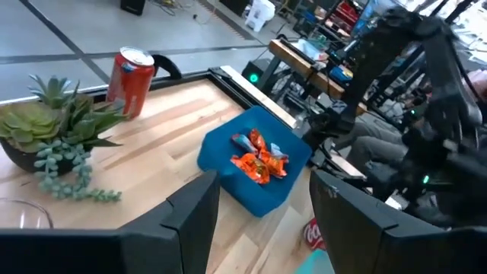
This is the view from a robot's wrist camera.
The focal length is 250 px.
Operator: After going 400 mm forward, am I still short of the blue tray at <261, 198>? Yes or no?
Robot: no
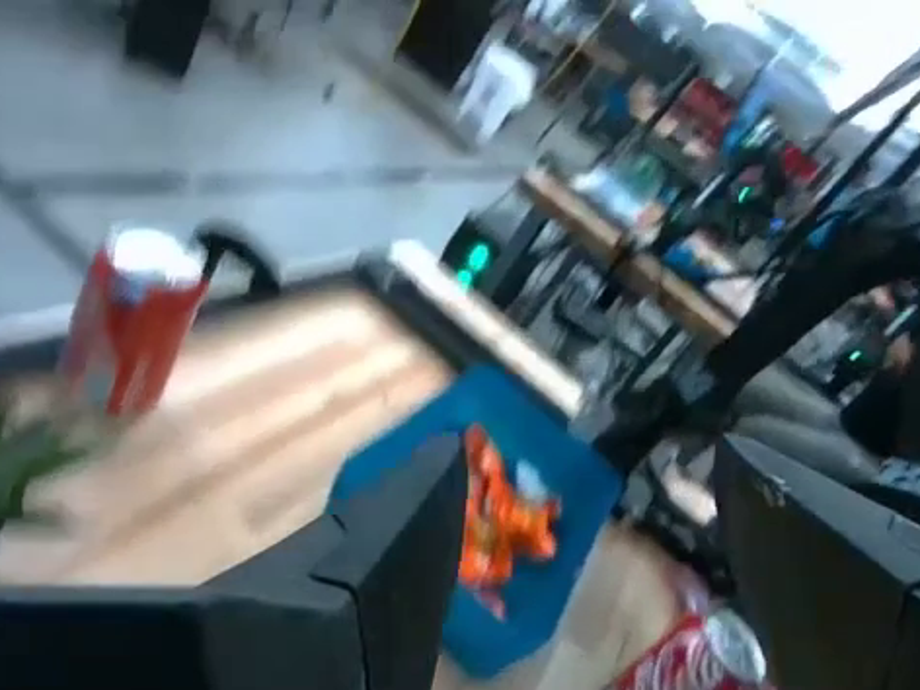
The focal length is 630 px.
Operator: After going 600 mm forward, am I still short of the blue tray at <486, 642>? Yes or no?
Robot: no
